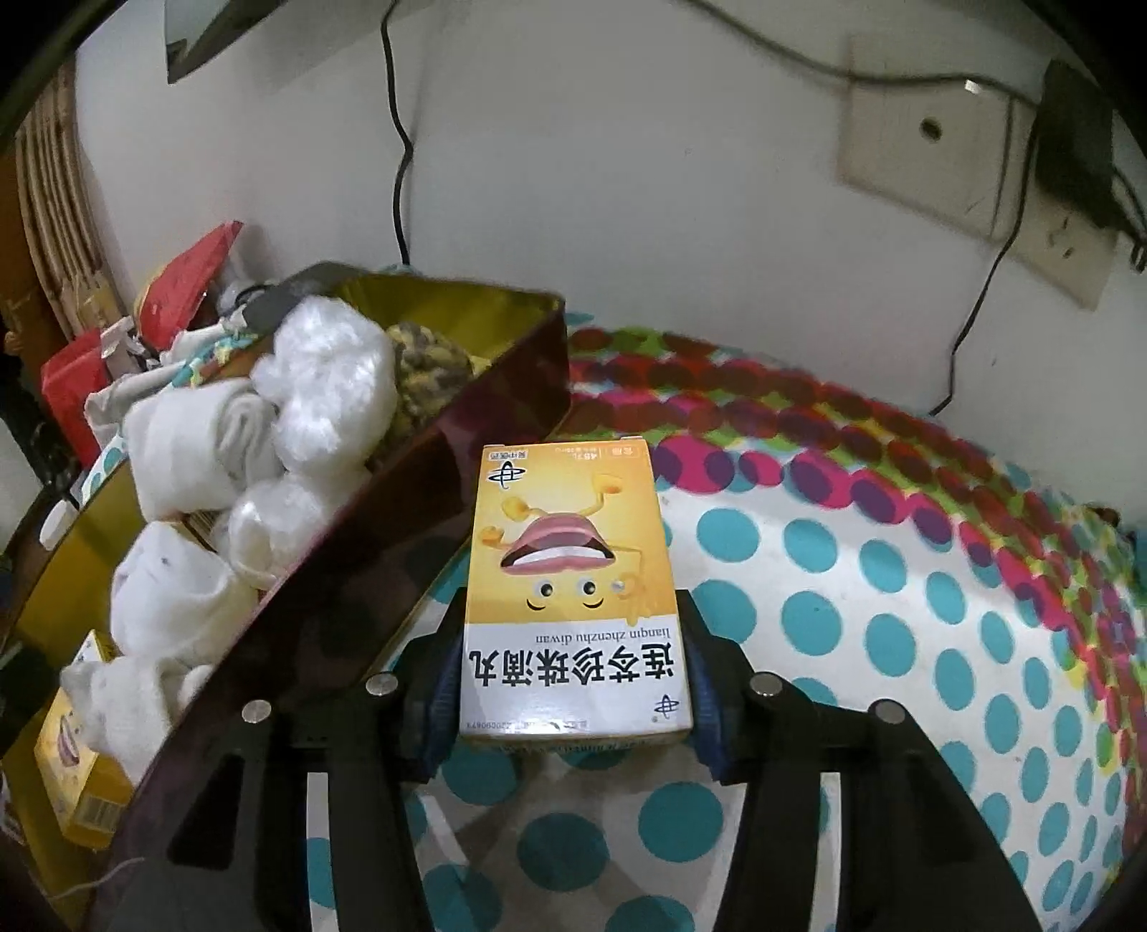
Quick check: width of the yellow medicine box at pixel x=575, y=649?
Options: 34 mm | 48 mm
48 mm

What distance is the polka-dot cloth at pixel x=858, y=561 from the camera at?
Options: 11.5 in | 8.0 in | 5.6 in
5.6 in

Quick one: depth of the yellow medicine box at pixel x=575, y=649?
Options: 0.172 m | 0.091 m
0.091 m

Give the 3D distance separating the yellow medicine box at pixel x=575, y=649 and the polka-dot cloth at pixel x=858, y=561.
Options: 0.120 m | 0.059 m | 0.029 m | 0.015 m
0.120 m

